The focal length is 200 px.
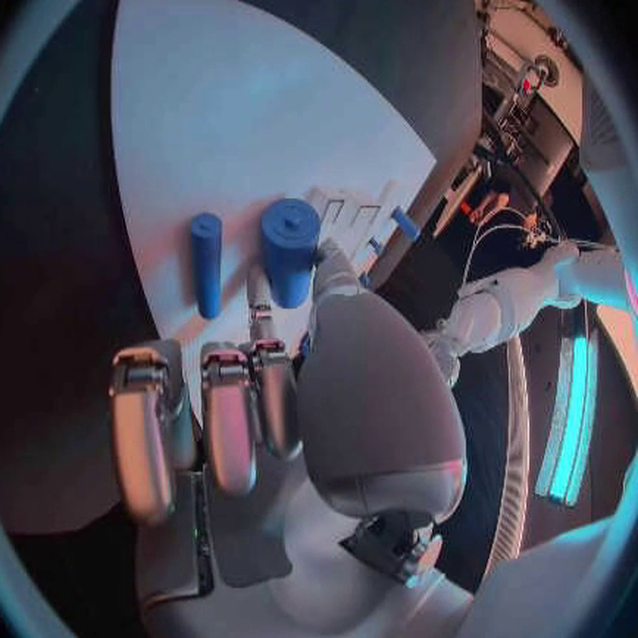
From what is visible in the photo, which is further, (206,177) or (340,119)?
(340,119)

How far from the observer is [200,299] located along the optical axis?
0.310ft

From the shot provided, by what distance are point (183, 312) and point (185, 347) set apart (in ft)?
0.110

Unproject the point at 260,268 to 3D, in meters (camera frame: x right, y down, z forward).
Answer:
(-0.040, -0.028, 0.131)

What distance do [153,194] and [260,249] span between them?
0.254 feet

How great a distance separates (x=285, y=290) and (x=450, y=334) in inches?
13.54

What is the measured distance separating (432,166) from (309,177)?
29.5cm

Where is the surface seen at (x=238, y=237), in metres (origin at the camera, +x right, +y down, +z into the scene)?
(-0.046, -0.038, 0.106)

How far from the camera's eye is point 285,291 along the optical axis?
0.439 feet

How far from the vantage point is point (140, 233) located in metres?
0.058

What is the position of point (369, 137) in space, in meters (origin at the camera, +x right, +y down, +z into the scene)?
(0.040, -0.111, 0.125)

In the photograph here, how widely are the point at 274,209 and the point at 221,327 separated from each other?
3.44 inches

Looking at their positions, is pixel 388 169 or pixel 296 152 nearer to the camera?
pixel 296 152

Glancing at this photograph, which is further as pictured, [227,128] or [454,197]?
[454,197]

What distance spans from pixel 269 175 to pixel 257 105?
33 mm

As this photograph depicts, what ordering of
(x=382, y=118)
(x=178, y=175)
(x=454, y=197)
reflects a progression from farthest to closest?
(x=454, y=197) → (x=382, y=118) → (x=178, y=175)

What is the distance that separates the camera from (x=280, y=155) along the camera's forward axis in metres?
0.089

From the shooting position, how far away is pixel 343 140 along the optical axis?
0.111 metres

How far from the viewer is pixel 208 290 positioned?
91 mm

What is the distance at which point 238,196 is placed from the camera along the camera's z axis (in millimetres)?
88

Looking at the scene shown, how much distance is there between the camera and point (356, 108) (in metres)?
0.098

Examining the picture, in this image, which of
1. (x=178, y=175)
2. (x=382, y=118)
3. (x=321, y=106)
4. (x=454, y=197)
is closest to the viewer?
(x=178, y=175)

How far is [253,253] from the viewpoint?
125 mm
